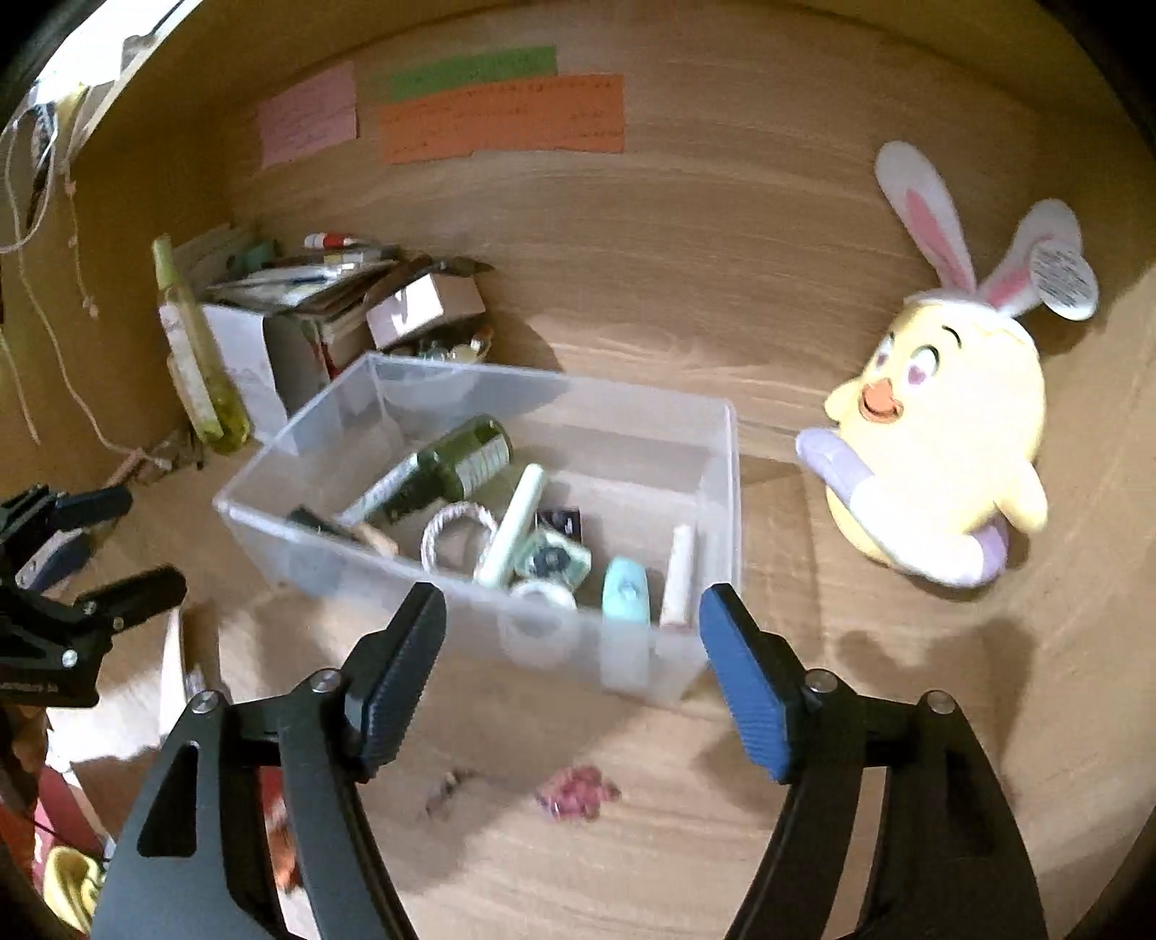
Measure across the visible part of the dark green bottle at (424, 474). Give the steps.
Physical size ≈ 3.5 cm
Edge pixels: (412, 453), (440, 501)
Size in the image = √((440 − 412)² + (501 − 453)²) = 56 px
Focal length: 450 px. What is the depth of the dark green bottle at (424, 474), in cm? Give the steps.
Depth = focal length × physical size / size in the image = 450 × 3.5 / 56 = 28.1 cm
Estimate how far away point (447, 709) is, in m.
0.191
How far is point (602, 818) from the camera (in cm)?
15.2
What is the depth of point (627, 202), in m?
0.277
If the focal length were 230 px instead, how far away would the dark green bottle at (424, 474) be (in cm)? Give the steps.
Depth = focal length × physical size / size in the image = 230 × 3.5 / 56 = 14.4 cm
